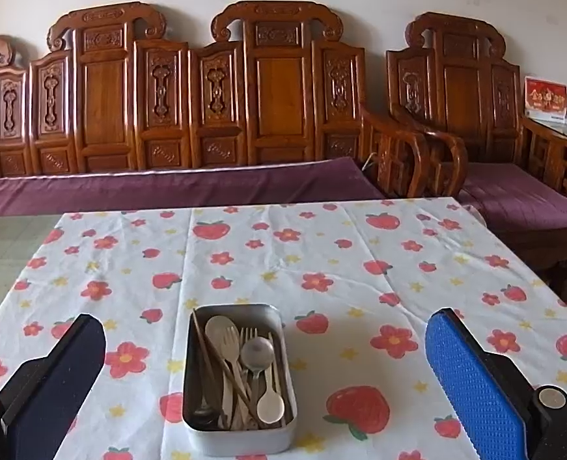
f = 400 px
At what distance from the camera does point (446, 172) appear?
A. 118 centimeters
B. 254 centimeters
A

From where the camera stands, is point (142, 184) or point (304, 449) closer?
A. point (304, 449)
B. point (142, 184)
A

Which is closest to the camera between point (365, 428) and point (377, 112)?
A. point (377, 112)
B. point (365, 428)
B

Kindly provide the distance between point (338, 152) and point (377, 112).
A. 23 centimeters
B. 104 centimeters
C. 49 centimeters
A

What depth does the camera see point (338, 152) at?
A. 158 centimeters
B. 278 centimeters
A

